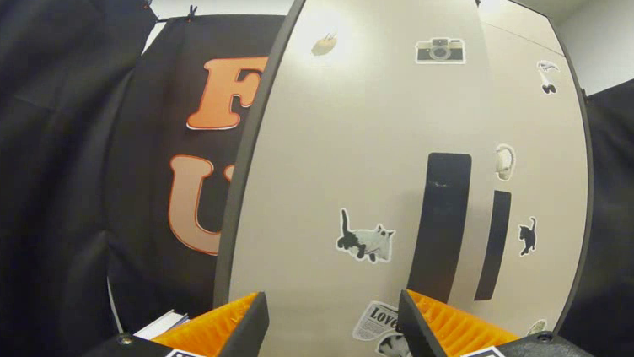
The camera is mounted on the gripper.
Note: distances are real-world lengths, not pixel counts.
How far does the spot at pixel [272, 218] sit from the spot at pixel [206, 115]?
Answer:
Roughly 61.0 centimetres
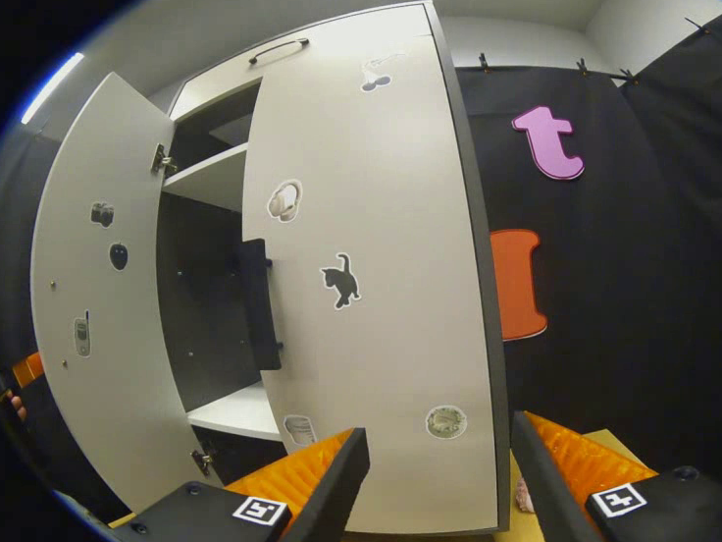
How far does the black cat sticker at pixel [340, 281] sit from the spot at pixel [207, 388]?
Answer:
Roughly 45.9 centimetres
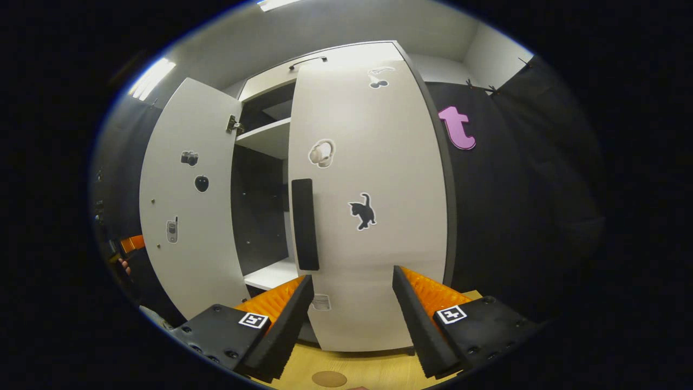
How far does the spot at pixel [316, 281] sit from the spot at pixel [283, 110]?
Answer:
Roughly 62.2 centimetres
